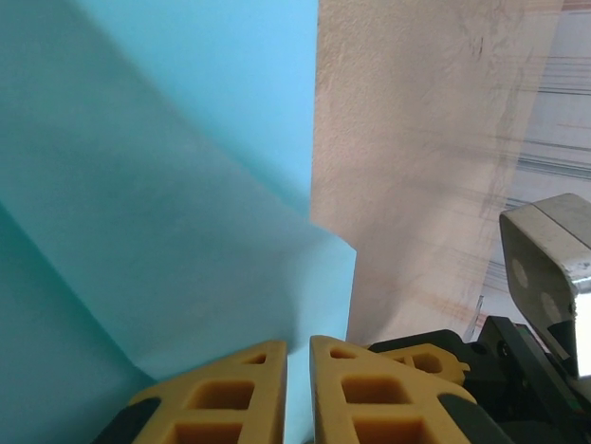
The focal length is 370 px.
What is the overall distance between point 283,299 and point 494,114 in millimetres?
280

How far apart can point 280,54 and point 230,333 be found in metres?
0.06

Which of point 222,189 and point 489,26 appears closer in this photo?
point 222,189

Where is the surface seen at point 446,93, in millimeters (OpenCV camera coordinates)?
(74, -63, 181)

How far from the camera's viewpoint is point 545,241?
4.18 inches

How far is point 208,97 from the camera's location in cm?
6.8

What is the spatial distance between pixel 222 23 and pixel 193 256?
0.04m

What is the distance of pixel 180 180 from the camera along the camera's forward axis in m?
0.07

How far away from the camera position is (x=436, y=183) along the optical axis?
21.2 centimetres

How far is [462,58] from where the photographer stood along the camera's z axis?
0.614 feet

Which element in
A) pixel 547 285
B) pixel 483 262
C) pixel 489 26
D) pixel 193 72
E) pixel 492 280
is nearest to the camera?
pixel 193 72

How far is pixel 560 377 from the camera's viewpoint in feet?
0.45

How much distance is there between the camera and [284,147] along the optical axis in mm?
90

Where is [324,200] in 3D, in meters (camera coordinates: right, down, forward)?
(0.009, -0.007, 0.114)

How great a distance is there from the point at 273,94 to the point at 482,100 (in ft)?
0.72

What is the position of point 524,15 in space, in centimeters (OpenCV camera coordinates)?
(17.9, -16.1, 28.6)

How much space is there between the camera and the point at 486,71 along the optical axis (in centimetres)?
23.5

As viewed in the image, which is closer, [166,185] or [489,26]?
[166,185]

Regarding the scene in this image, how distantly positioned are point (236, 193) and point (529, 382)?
0.413 ft

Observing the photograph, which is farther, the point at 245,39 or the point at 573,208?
the point at 573,208

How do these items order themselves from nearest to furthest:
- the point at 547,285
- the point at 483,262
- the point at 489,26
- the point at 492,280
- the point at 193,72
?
the point at 193,72 < the point at 547,285 < the point at 489,26 < the point at 483,262 < the point at 492,280

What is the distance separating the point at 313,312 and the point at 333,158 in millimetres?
47

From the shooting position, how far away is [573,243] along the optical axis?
101 mm
